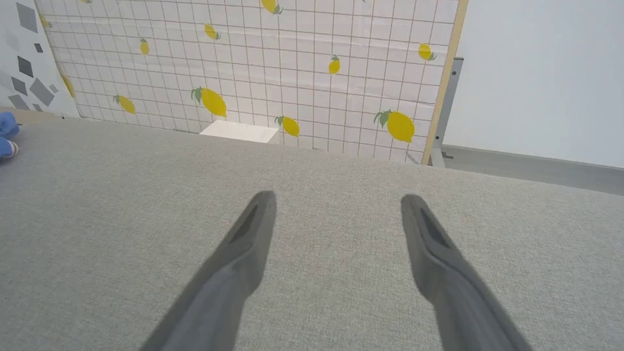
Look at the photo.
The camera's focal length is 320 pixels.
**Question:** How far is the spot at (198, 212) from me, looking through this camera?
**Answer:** 12.6 inches

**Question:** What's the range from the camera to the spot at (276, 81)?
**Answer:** 34.8 inches

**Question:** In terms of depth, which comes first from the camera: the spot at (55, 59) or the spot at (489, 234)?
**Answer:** the spot at (489, 234)

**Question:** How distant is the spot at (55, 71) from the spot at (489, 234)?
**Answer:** 52.9 inches

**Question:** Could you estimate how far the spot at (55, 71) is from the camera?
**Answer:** 41.9 inches

